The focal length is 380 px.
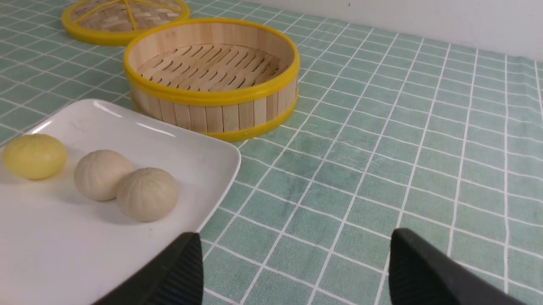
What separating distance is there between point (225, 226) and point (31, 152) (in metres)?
0.20

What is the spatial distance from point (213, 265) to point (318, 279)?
90 millimetres

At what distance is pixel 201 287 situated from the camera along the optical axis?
11.6 cm

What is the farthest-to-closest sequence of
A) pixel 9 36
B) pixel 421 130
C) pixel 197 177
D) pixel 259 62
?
pixel 9 36 > pixel 259 62 > pixel 421 130 > pixel 197 177

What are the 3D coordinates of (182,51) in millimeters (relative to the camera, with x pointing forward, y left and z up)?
(583, 147, 164)

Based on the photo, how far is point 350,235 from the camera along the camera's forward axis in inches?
14.15

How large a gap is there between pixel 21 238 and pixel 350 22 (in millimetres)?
671

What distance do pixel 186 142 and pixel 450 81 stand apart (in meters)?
0.42

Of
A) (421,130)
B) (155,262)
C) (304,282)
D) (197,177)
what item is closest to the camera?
(155,262)

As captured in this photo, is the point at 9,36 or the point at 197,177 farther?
the point at 9,36

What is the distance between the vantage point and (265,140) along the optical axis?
46.6 cm

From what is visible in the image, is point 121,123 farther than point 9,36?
No

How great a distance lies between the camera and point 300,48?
675 mm

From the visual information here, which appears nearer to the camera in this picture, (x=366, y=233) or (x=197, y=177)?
(x=366, y=233)

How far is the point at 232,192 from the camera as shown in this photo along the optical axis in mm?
397

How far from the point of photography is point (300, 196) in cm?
39.6

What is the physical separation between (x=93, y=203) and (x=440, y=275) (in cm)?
35.5

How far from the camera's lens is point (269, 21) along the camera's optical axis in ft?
2.51

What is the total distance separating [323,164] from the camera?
43.7 centimetres

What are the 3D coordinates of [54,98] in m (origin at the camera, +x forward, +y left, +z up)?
(0.517, 0.302, 0.081)

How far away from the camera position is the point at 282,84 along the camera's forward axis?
0.46m

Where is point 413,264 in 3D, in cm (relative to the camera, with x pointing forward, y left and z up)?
(9.9, -3.4, -2.7)

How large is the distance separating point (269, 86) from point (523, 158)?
1.028 ft
